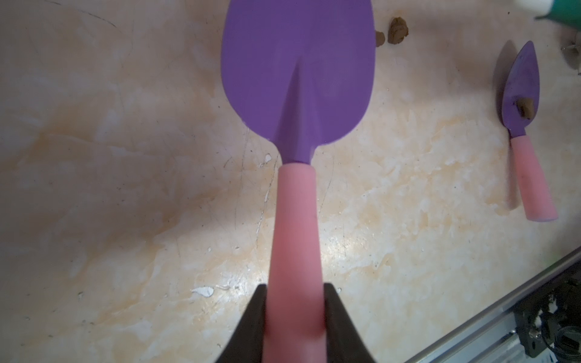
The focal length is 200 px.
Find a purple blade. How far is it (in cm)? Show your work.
Position in the image: (299, 48)
Endpoints: (222, 81), (372, 81)
Span in the image = 372 − 222 = 150 px
Actual span ≈ 7.1 cm
Depth = focal length × actual span / span in the image = 200 × 7.1 / 150 = 9.5 cm
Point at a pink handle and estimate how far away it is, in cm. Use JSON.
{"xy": [535, 194], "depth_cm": 24.9}
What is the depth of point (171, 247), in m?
0.166
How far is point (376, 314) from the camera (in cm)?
22.1
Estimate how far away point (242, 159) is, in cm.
18.1
